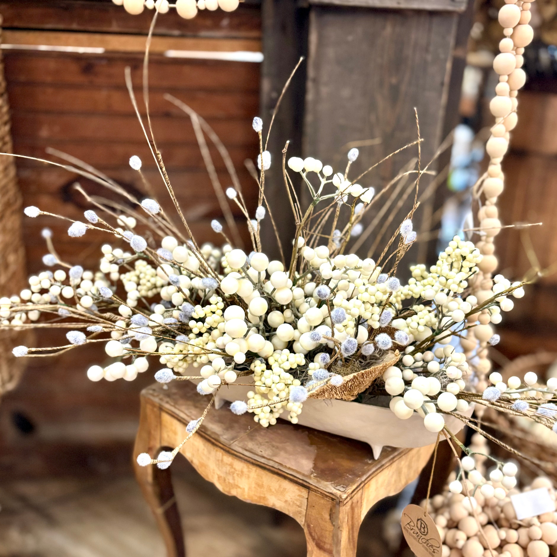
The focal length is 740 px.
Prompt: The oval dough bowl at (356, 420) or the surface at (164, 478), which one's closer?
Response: oval dough bowl at (356, 420)

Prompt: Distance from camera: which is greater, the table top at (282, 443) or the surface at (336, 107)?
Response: surface at (336, 107)

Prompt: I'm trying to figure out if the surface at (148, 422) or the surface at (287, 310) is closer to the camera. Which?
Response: surface at (287, 310)

